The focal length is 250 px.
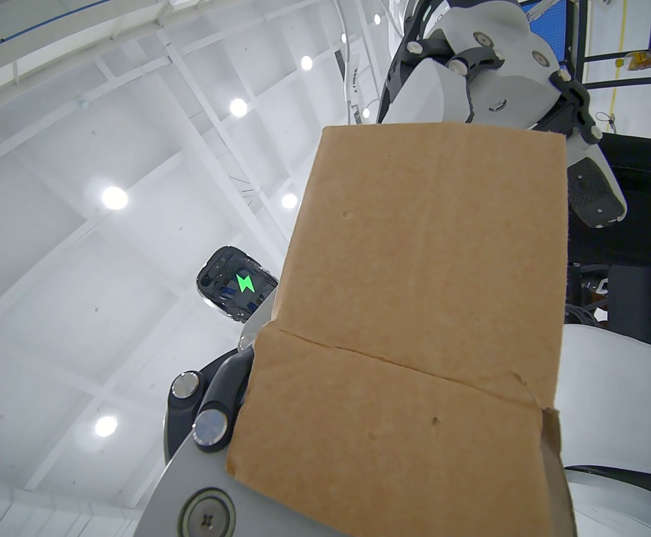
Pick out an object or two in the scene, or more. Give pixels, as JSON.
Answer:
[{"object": "carton", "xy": [423, 304]}]

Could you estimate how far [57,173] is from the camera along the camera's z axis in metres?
3.052

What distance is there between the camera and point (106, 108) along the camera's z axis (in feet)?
10.616

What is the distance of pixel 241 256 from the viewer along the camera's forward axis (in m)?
0.608

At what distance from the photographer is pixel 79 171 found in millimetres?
3185

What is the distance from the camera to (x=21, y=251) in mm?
2970

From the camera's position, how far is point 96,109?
10.417 feet

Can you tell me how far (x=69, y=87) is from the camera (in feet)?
9.774

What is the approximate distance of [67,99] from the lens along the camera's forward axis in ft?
9.819
